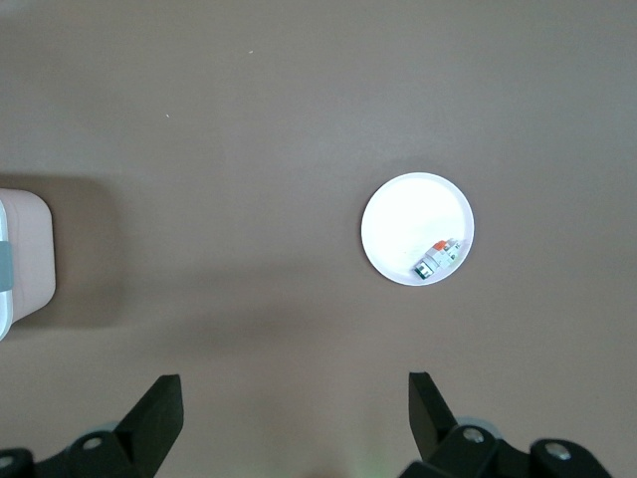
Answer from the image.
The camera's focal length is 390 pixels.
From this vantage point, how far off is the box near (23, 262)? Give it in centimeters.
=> Around 54 cm
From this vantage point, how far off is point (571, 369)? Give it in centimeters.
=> Around 67 cm
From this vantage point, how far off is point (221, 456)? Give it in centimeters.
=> Around 68 cm
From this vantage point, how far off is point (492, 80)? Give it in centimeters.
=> Around 61 cm
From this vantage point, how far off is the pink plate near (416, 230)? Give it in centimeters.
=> Around 64 cm
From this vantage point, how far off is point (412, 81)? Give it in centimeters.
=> Around 61 cm
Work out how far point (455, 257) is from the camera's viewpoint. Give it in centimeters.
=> Around 62 cm
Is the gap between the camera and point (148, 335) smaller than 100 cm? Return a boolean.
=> True
